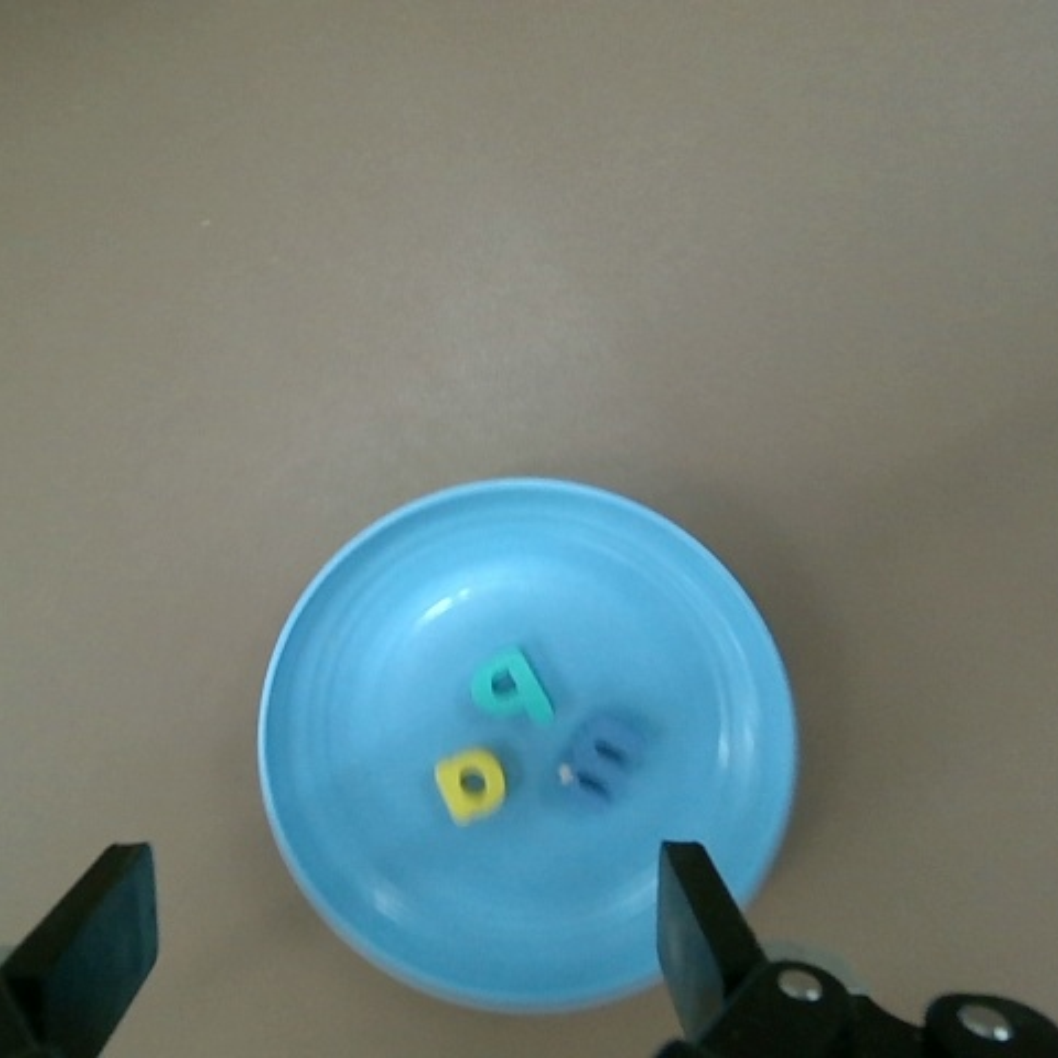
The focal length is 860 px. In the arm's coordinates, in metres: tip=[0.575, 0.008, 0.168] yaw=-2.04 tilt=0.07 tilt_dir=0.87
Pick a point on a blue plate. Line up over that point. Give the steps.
Blue plate: pixel (512, 909)
Where the gripper would land: (466, 666)
Gap right in the picture ≈ 0.016 m
Gap up in the picture ≈ -0.094 m
Picture right, in the arm's axes = (cos(yaw), sin(yaw)) = (cos(-2.04), sin(-2.04)) = (-0.452, -0.892)
Picture up, in the arm's axes = (-sin(yaw), cos(yaw)) = (0.892, -0.452)
Move = gap right · picture right + gap up · picture up = 0.016 · (-0.452, -0.892) + (-0.094) · (0.892, -0.452) = (-0.091, 0.028) m
Target = tip + move = (0.575, 0.008) + (-0.091, 0.028) = (0.484, 0.036) m
Distance to move = √((-0.091)² + 0.028²) = 0.095 m
Lined up before moving (within 0.02 m)? 0.095 ≥ 0.02, so no
